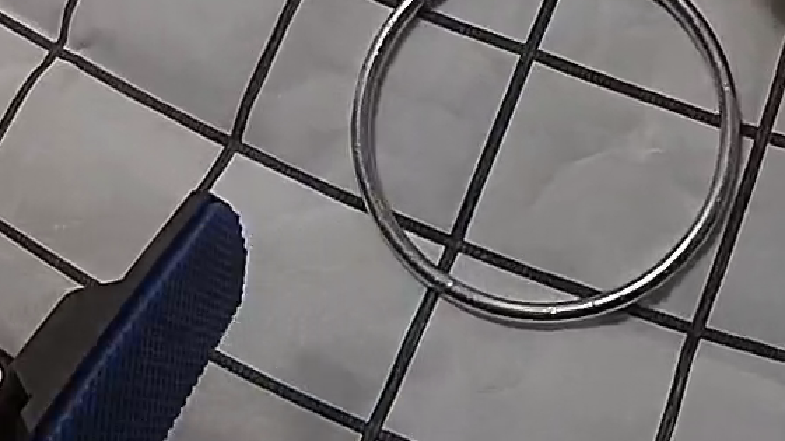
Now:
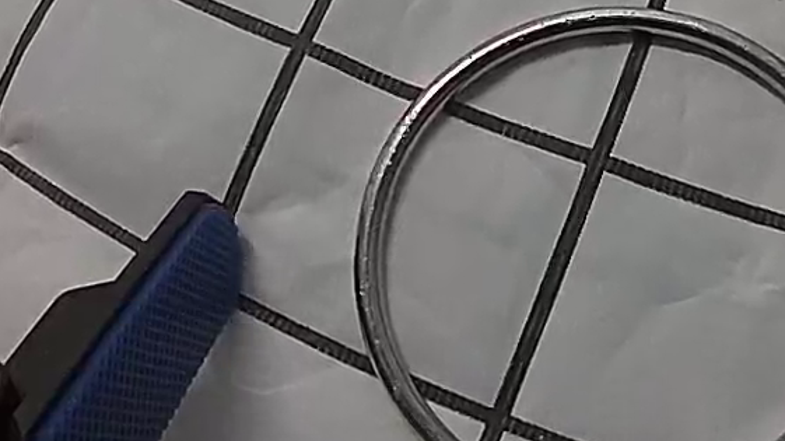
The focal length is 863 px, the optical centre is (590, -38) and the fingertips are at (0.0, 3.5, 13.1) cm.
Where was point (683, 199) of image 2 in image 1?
[591, 82]
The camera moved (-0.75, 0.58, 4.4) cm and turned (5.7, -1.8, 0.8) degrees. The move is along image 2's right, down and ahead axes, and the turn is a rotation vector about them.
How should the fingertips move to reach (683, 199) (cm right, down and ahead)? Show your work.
Same point in image 1: (591, 82)
Lens distortion: small
Corrected for the turn = (591, 82) rotated by (-5.7, 1.8, -0.8) degrees = (621, 171)
Disparity in x = 621 - 683 = -62 px
Pixels from centre = 621 - 590 = 31 px
Depth = (focal length · move right - pixels from centre · move ahead) / disparity = (863 · (-0.75) - 31 · 4.4) / (-62) = (-647.25 - 136.4) / (-62) = -783.65 / (-62) = 12.6 cm
Right of the camera = (x - centre x) · depth / focal length = (683 - 590) · 12.6 / 863 = 1.4 cm
Down from the camera = (y - centre y) · depth / focal length = (199 - (-38)) · 12.6 / 863 = 3.5 cm
From the fingertips = (right, down, depth) - fingertips = (1.4, 3.5, 12.6) - (0.0, 3.5, 13.1) = (1.4, 0.0, -0.5) cm
Is that point where the fingertips would close? yes
